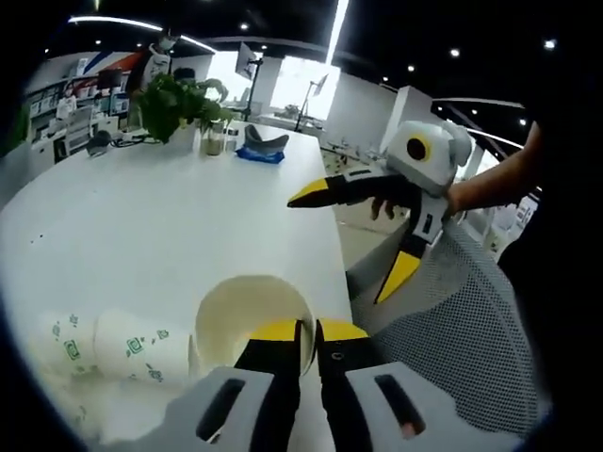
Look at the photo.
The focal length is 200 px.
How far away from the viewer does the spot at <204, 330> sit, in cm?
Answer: Around 10.2 centimeters
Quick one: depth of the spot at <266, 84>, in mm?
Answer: Around 4321 millimeters
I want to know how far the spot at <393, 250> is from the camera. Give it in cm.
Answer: Around 26.7 centimeters
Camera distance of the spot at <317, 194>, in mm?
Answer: Around 221 millimeters
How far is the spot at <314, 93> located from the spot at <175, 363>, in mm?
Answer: Around 3190 millimeters
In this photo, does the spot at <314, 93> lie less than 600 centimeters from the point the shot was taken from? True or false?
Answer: True
